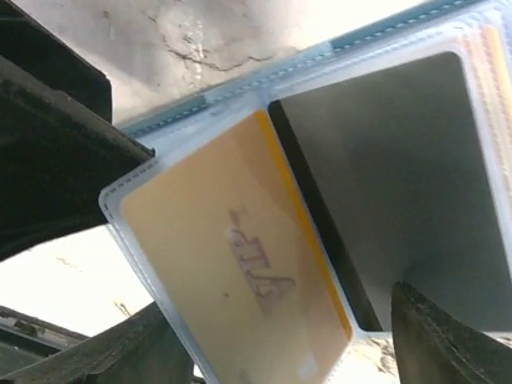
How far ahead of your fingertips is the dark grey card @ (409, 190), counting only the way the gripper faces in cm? approximately 1.2 cm
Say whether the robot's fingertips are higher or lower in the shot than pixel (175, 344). higher
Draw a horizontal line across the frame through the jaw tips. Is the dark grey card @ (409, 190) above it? yes
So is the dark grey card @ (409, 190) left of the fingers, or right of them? right
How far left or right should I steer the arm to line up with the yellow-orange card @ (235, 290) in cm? left: 1.4 cm
